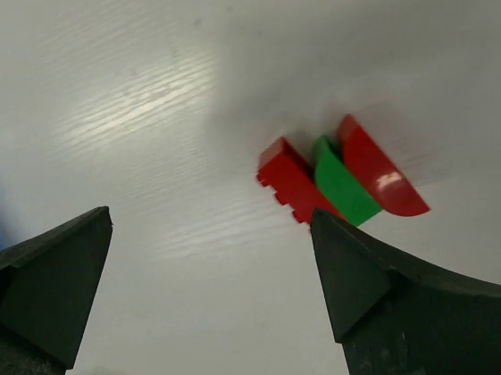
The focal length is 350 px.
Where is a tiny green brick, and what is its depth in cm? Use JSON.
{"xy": [341, 187], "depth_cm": 19.3}
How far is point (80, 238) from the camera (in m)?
0.12
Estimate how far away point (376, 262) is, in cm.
8.7
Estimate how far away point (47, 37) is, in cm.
22.1
